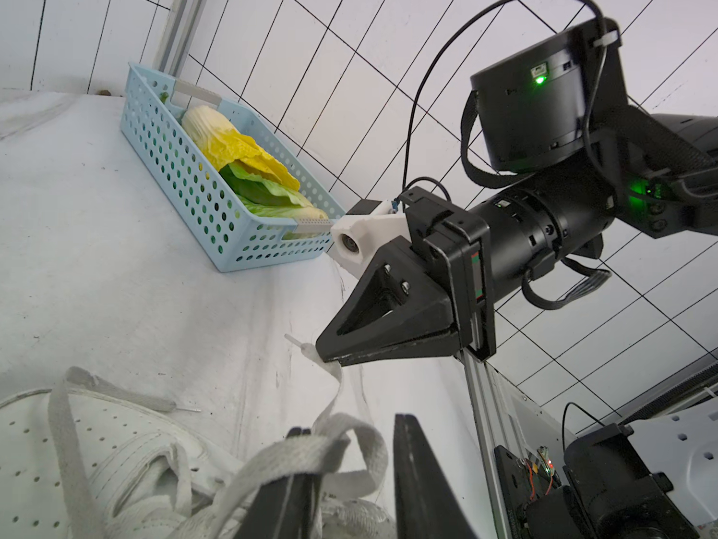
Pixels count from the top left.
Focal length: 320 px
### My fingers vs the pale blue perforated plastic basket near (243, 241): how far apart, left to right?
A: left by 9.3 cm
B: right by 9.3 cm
A

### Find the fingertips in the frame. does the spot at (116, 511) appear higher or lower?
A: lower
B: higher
A

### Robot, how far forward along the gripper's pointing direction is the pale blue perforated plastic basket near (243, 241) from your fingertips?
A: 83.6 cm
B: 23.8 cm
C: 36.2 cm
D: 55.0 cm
B

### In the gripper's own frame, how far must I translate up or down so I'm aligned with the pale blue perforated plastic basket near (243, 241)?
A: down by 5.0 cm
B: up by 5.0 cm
A

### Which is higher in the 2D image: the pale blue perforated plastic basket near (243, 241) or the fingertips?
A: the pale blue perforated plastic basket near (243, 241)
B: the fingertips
A

